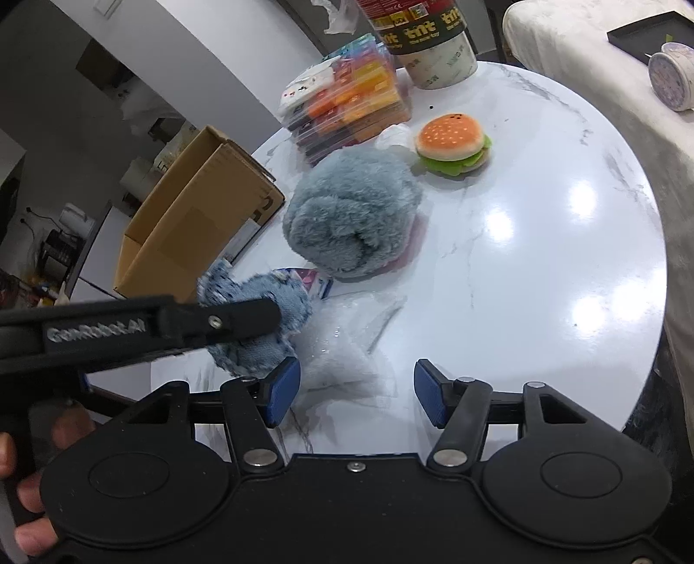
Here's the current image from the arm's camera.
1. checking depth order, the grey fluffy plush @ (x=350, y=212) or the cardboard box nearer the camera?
the grey fluffy plush
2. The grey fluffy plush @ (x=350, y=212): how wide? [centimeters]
7.4 cm
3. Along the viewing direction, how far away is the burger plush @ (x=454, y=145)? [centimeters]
20.7 cm
